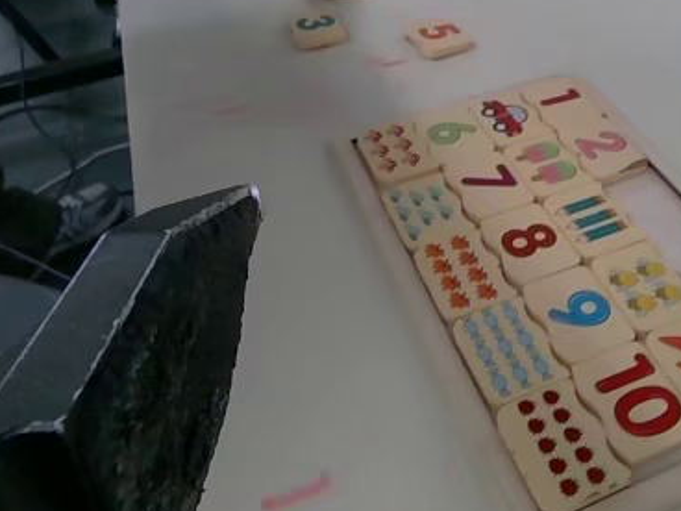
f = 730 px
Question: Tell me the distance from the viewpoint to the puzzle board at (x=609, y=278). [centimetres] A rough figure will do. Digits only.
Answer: 26

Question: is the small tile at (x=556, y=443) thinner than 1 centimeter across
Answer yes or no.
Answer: no

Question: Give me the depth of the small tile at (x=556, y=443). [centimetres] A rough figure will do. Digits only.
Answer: 21

